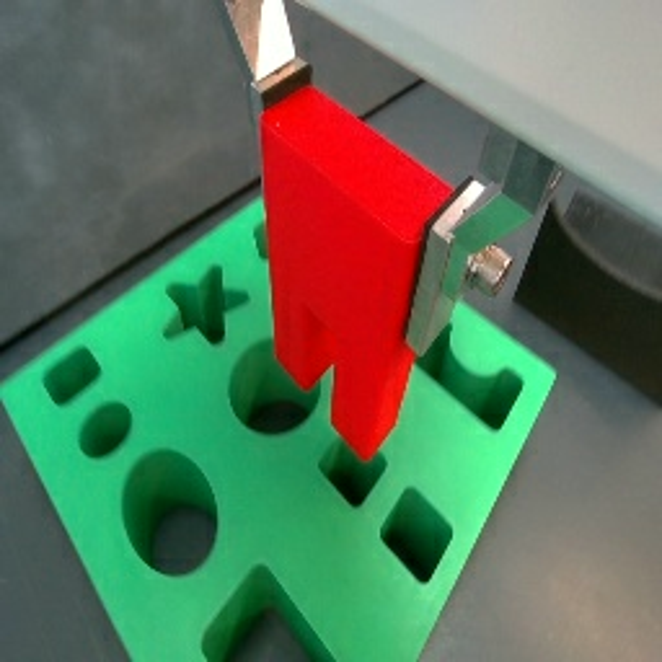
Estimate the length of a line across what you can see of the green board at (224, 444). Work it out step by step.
Real span ~ 24.2 cm
Endpoints: (46, 354), (461, 564)
Span in the image = sqrt((461 - 46)**2 + (564 - 354)**2) = 465 px
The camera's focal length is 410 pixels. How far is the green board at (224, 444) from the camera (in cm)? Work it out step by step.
Distance from the camera = focal length * real span / span in the image = 410 * 24.2 / 465 = 21.3 cm
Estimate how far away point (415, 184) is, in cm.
11.9
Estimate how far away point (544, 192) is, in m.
0.09
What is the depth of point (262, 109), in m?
0.14
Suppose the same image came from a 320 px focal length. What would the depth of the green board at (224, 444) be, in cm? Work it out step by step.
Distance from the camera = focal length * real span / span in the image = 320 * 24.2 / 465 = 16.7 cm
